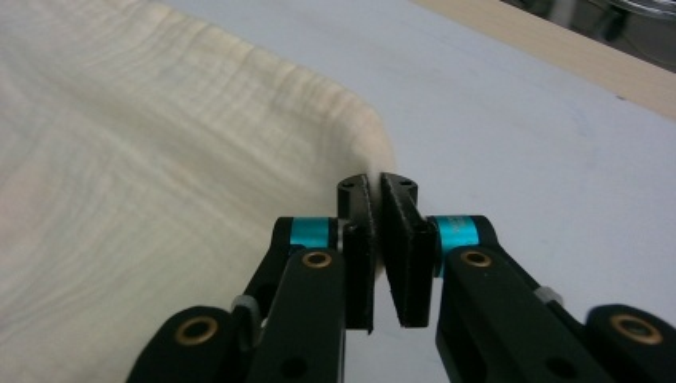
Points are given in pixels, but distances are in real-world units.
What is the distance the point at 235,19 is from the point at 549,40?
22.1 centimetres

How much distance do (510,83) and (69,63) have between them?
28.2 centimetres

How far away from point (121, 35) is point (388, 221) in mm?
238

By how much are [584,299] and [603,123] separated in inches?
4.45

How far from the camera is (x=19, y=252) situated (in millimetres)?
157

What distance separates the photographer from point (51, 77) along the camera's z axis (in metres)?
0.212

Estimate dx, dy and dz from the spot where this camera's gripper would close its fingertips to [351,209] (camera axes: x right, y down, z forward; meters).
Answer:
(-0.005, -0.004, -0.019)

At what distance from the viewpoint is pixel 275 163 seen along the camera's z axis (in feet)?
0.579

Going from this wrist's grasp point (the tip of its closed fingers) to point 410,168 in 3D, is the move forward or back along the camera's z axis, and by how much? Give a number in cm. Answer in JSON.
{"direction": "forward", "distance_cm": 7.2}

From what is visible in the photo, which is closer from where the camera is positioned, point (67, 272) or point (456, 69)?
point (67, 272)

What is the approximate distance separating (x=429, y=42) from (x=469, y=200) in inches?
4.79

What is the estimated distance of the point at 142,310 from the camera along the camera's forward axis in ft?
0.478

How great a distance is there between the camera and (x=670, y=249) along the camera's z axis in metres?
0.167

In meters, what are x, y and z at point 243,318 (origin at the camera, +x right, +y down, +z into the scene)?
(-0.016, 0.022, 0.060)

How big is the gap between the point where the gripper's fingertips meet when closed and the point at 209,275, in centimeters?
8.2

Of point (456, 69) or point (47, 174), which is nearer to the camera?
point (47, 174)

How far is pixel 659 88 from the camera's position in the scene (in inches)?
8.56

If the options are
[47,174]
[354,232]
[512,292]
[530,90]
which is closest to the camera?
[512,292]

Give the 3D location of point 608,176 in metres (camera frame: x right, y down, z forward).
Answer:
(0.147, -0.009, 0.185)

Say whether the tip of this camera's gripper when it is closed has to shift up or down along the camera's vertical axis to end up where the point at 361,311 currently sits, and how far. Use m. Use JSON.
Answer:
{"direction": "down", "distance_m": 0.020}

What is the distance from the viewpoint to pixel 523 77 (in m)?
0.224

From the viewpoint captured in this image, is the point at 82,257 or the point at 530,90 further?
the point at 530,90

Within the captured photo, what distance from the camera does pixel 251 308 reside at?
0.209 ft

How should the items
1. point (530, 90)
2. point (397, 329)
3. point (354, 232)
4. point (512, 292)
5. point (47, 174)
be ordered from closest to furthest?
point (512, 292) → point (354, 232) → point (397, 329) → point (47, 174) → point (530, 90)

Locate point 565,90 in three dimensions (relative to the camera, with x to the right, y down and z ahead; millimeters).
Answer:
(146, -65, 219)

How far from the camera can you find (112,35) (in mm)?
232

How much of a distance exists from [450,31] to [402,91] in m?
0.072
